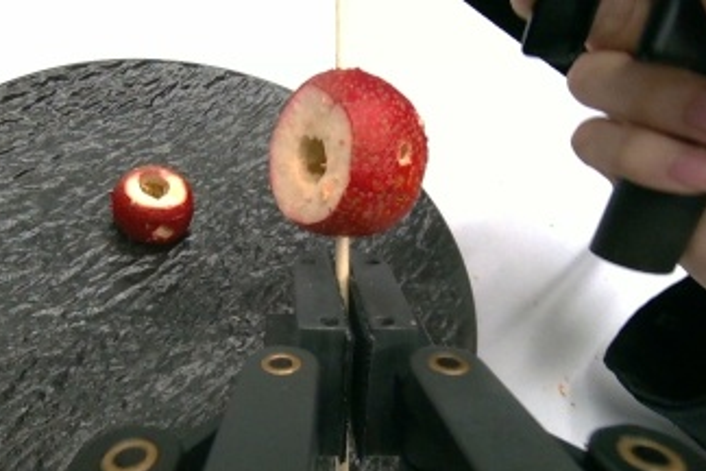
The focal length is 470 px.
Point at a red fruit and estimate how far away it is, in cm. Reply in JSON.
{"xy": [151, 195], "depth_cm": 17.0}
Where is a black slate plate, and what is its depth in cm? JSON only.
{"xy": [31, 332], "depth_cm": 13.8}
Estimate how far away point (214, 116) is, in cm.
21.9
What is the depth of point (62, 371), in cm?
13.4
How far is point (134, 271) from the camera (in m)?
0.17
